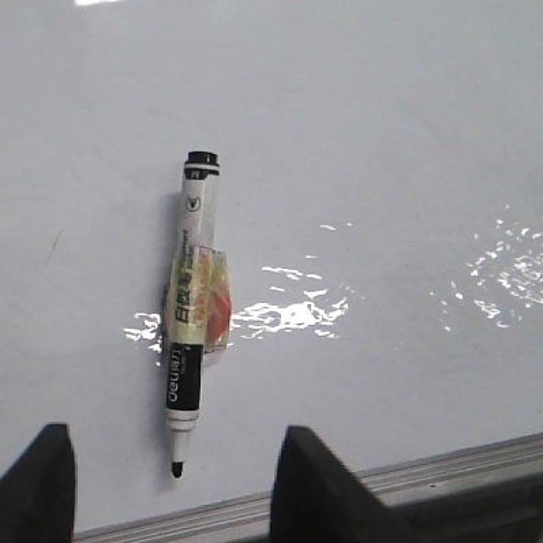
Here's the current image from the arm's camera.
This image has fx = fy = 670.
**What does the marker near (191, 270) measure lengthwise?
a. 47.8cm b. 7.2cm c. 25.4cm d. 13.5cm**
d

**Teleop here, how wide is the marker near (191, 270) so I can set the jaws?
a. 1.5cm b. 5.9cm c. 3.0cm**
a

**At what distance from the camera does the marker near (191, 270) appear?
a. 19.6cm b. 38.9cm c. 13.9cm d. 27.6cm**
d

